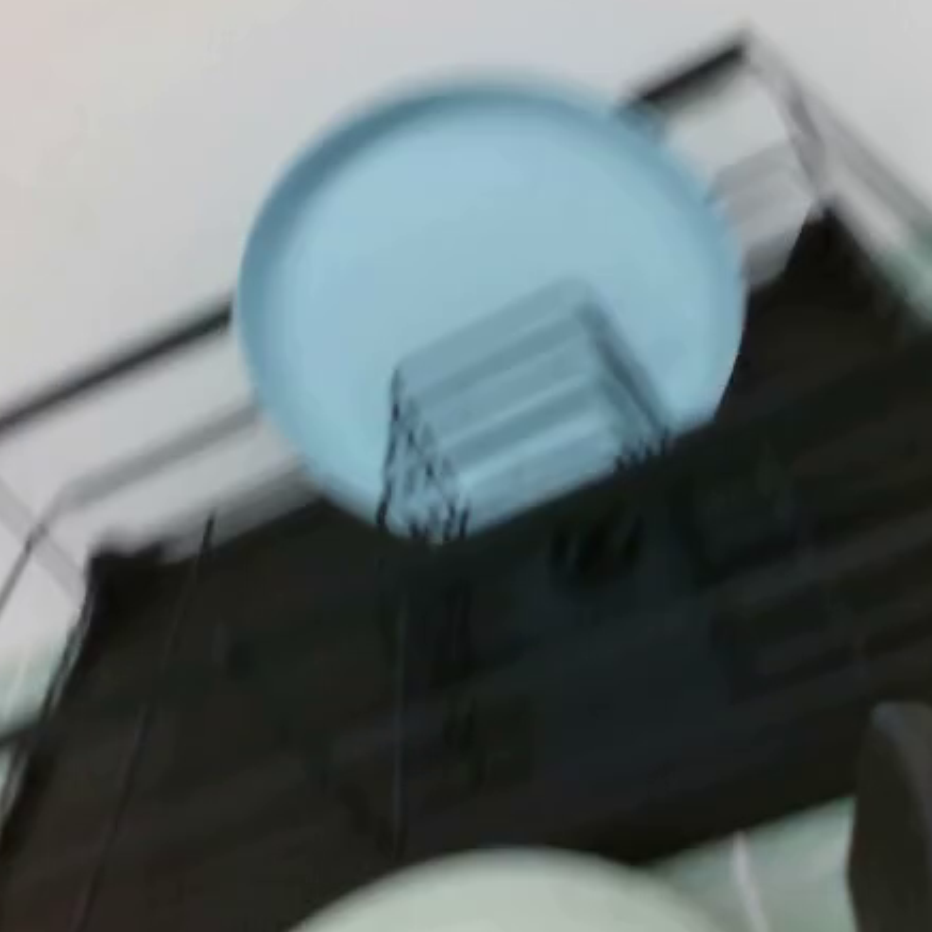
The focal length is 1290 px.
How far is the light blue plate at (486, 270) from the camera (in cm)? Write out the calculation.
Real size ≈ 19.0 cm
Opposite edges: (261, 404), (701, 184)
Apparent size = √((701 − 261)² + (404 − 184)²) = 492 px
Depth = focal length × real size ÷ apparent size = 1290 × 19.0 ÷ 492 = 49.8 cm
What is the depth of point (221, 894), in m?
0.464
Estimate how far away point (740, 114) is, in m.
0.581
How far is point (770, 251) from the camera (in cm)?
61.0
